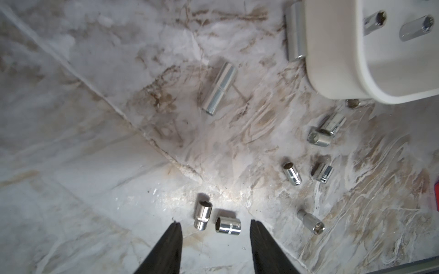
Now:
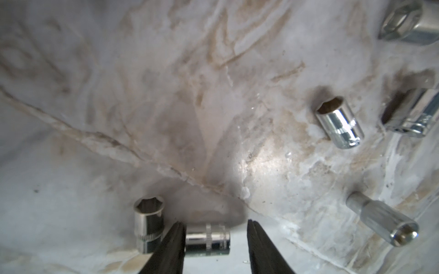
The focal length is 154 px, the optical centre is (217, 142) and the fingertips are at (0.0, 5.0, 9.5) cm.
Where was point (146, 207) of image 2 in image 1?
[204, 204]
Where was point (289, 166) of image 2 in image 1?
[270, 192]
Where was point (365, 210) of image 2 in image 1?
[304, 218]
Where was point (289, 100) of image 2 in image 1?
[272, 160]
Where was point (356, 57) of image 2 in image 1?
[299, 146]
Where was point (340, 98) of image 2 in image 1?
[292, 163]
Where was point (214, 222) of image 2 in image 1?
[233, 217]
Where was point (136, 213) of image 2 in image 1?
[201, 206]
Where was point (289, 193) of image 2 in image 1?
[269, 206]
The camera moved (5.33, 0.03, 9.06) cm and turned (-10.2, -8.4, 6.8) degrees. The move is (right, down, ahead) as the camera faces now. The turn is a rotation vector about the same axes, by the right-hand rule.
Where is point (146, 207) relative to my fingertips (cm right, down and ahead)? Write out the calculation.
Match in image 1: (204, 204)
Lens distortion: small
Without the rotation = (204, 204) rotated by (10.2, 8.4, -6.8) degrees = (232, 174)
Parallax in x = 232 - 146 = 86 px
Pixels from centre = 232 - 217 = 15 px
Depth = (focal length * move right - pixels from centre * move ahead) / parallax = (154 * 5.33 - 15 * 9.06) / 86 = (820.82 - 135.9) / 86 = 684.92 / 86 = 8.0 cm
Right of the camera ≈ -3.7 cm
Down from the camera ≈ 3.1 cm
From the fingertips = (right, down, depth) - fingertips = (-3.7, 3.1, 8.0) - (0.0, 5.0, 9.5) = (-3.7, -1.9, -1.5) cm
Is that point where the fingertips would close? no
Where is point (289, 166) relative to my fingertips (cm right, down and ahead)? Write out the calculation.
Match in image 1: (270, 192)
Lens distortion: small
Without the rotation = (270, 192) rotated by (10.2, 8.4, -6.8) degrees = (298, 157)
Parallax in x = 298 - 289 = 9 px, too small to triangulate
Estimated depth ≈ 9.4 cm
Right of the camera = (x - centre x) * depth / focal length = (289 - 217) * 9.4 / 154 = 4.4 cm
Down from the camera = (y - centre y) * depth / focal length = (166 - 142) * 9.4 / 154 = 1.5 cm
From the fingertips = (right, down, depth) - fingertips = (4.4, 1.5, 9.4) - (0.0, 5.0, 9.5) = (4.4, -3.5, -0.1) cm
Is that point where the fingertips would close? no
